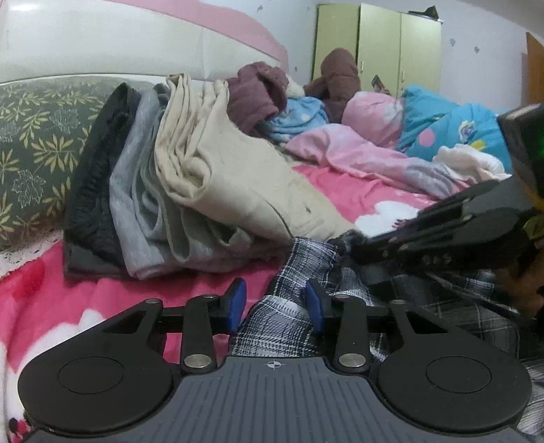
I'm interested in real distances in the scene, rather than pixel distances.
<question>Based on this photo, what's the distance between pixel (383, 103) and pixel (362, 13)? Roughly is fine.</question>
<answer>142 centimeters</answer>
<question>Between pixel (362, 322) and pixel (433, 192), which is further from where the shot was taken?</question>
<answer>pixel (433, 192)</answer>
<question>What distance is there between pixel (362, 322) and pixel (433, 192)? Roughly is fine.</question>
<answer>58 centimeters</answer>
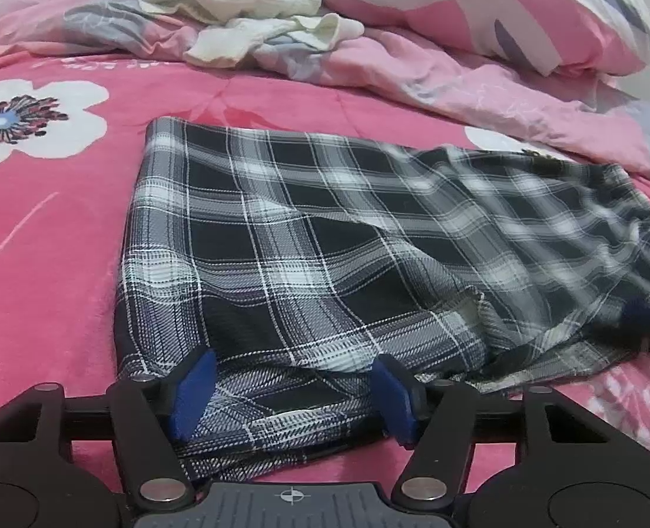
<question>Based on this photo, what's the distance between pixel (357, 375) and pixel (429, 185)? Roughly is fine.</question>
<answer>21 centimeters</answer>
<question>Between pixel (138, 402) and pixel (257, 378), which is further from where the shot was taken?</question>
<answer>pixel (257, 378)</answer>
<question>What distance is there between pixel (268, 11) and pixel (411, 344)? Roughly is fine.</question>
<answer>55 centimeters</answer>
